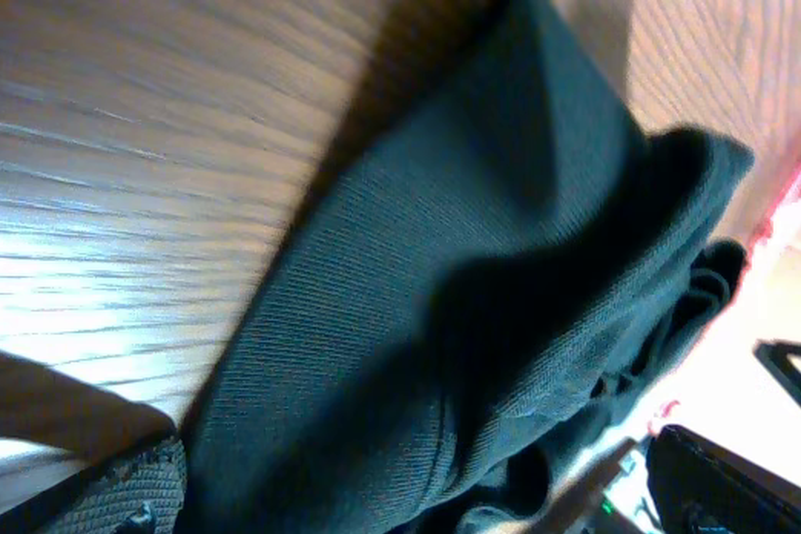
How much must you move, and which ways, to put your fingers on the dark fabric near [522, 481] in mm? Count left and up and forward as positive.
-43, -85, 69

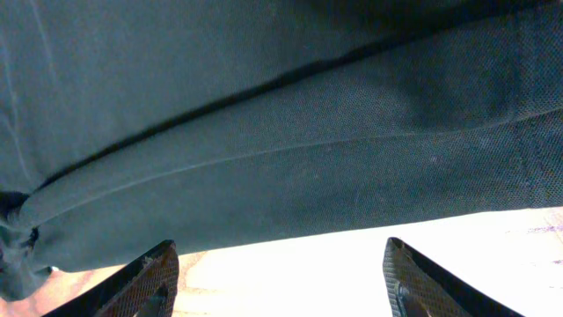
How much must you move, and which ways, to put your fingers on the dark fabric near [222, 123] in mm? Count left and up and forward as positive.
33, 21, 83

